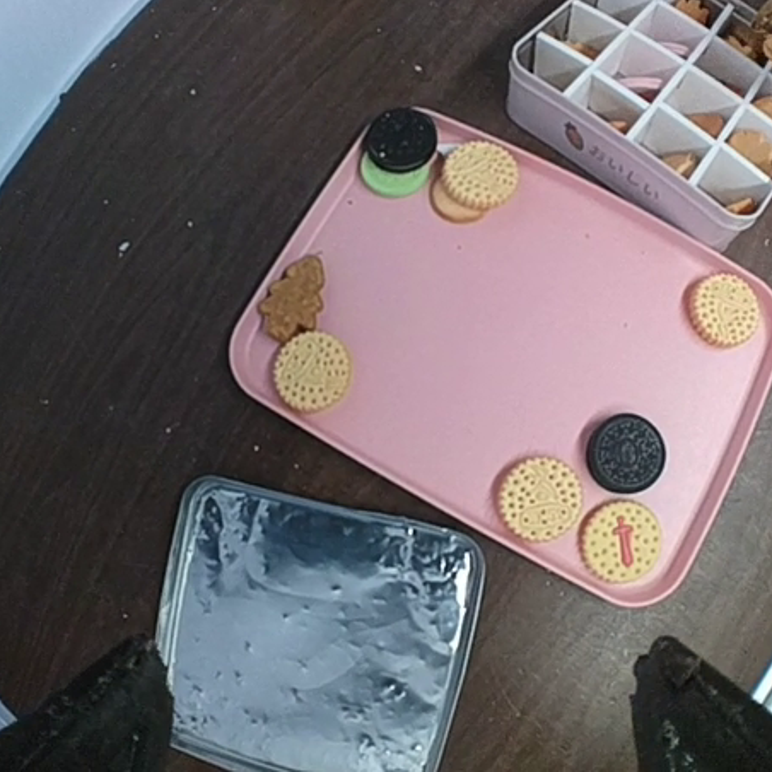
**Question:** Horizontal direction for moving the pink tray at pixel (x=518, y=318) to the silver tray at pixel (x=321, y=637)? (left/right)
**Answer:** left

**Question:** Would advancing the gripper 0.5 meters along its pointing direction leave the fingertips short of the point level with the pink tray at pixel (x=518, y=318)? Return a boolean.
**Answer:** false

